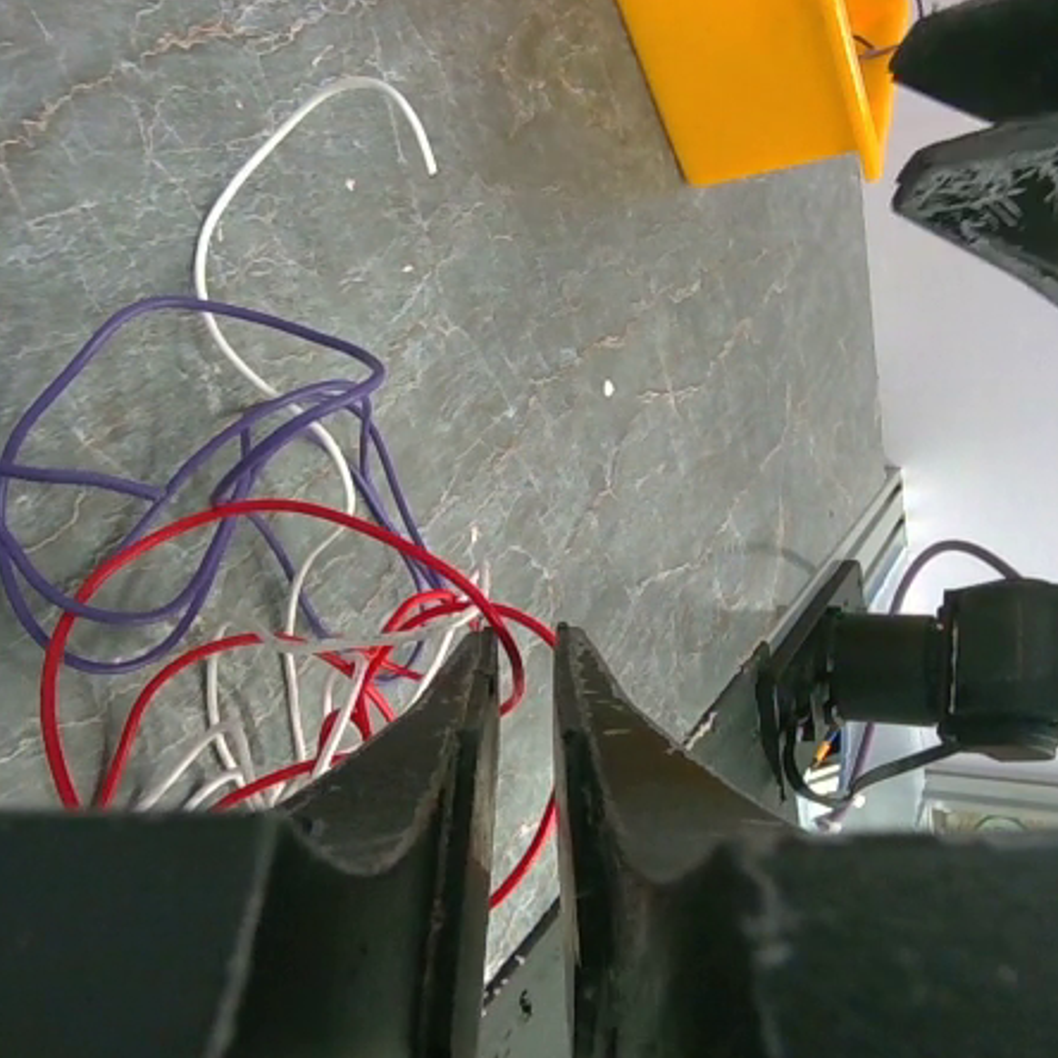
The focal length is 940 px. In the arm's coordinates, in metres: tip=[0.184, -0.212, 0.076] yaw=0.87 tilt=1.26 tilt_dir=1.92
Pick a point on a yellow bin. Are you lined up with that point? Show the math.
Yellow bin: pixel (763, 84)
Where the gripper would land if it went straight down: (224, 653)
Gap right in the picture ≈ 0.192 m
Gap up in the picture ≈ 0.203 m
Picture right, in the arm's axes = (cos(yaw), sin(yaw)) = (cos(0.87), sin(0.87)) = (0.645, 0.764)
Picture up, in the arm's axes = (-sin(yaw), cos(yaw)) = (-0.764, 0.645)
Move = gap right × picture right + gap up × picture up = 0.192 × (0.645, 0.764) + 0.203 × (-0.764, 0.645) = (-0.031, 0.278) m
New position = tip + move = (0.184, -0.212) + (-0.031, 0.278) = (0.153, 0.066) m
Distance to move = √((-0.031)² + 0.278²) = 0.280 m
Lined up (within 0.02 m)? 0.280 ≥ 0.02, so no
